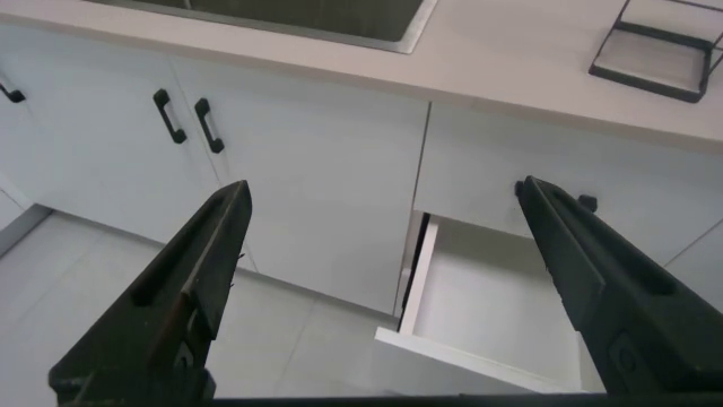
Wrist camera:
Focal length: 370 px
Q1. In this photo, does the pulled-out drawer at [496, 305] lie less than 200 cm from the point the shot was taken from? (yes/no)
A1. Yes.

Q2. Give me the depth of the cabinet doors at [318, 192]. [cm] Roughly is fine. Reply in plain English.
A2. The z-distance from the camera to the cabinet doors at [318, 192] is 68 cm.

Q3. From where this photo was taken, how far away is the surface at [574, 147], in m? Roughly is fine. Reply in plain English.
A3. Along the camera's viewing axis, the surface at [574, 147] is 0.45 m out.

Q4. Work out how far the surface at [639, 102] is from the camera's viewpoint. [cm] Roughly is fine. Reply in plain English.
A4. Seen from the camera, the surface at [639, 102] lies at a depth of 43 cm.

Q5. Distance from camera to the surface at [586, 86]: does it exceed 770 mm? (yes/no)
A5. No.

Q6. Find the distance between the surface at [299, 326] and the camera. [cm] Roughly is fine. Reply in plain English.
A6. In camera coordinates, the surface at [299, 326] has a depth of 105 cm.

